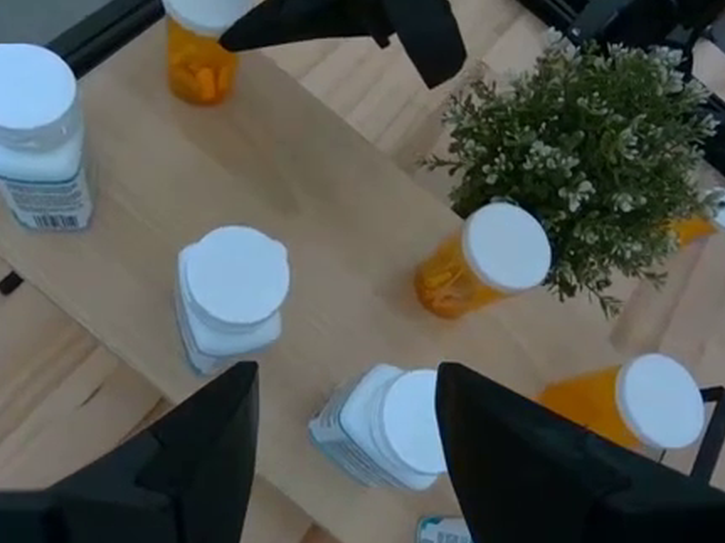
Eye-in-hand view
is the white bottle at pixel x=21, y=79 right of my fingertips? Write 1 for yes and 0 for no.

0

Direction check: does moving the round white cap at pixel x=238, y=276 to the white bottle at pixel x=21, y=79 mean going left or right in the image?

Left.

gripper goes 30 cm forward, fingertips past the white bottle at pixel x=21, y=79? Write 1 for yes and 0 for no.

1

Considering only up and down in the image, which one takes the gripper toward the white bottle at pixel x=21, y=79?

Up.

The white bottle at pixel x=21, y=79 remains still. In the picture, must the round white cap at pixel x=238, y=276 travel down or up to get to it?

Up.

